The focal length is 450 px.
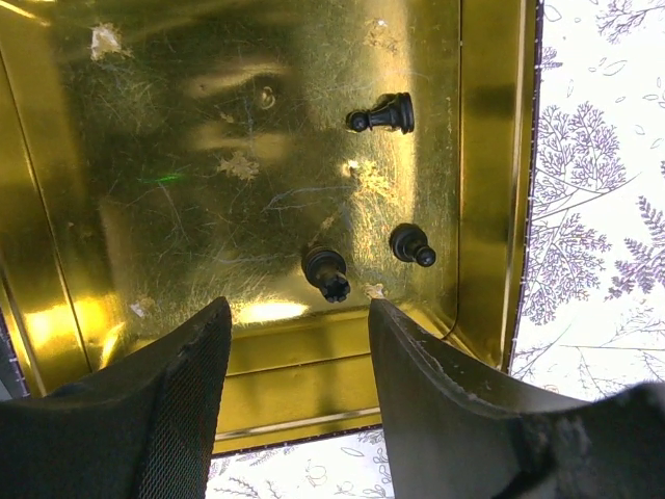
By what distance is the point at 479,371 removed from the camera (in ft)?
0.286

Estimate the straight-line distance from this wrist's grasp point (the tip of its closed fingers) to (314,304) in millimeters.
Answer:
52

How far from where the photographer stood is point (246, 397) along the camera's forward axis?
186 mm

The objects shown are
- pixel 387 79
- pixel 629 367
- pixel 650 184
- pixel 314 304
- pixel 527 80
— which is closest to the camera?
pixel 527 80

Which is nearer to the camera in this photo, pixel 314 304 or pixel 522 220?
pixel 522 220

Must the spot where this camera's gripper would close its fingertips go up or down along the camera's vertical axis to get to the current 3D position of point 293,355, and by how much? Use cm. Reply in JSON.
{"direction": "down", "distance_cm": 2.9}

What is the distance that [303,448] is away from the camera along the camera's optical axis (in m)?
0.228

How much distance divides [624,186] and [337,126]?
0.143 m

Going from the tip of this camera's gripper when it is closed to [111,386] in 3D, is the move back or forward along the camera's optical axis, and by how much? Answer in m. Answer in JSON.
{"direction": "back", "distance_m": 0.075}

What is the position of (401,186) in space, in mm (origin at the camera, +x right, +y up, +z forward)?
(28, 26, 192)

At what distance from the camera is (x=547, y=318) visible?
0.234m

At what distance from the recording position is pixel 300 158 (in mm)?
180

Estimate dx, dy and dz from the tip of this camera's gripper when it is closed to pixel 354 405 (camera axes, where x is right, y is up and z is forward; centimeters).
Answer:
(1.9, -4.2, 2.9)

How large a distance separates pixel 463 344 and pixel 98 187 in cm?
16.8

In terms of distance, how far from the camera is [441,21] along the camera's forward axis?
0.175 meters

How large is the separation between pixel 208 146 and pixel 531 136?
113 millimetres

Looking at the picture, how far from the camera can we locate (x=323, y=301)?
7.92 inches

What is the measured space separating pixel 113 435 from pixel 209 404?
58 mm

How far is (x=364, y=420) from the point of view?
0.168m

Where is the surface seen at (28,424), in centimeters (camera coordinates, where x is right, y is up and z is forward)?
(-3.0, -1.7, 4.2)

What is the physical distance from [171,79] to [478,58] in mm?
113

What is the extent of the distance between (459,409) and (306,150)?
13.3 cm

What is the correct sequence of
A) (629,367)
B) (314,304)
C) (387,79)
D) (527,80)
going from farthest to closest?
(629,367) → (314,304) → (387,79) → (527,80)

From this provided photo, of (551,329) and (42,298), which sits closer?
(42,298)

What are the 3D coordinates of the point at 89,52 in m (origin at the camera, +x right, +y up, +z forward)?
(-0.086, 0.070, 0.153)

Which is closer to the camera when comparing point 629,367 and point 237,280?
point 237,280

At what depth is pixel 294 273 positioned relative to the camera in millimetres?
194
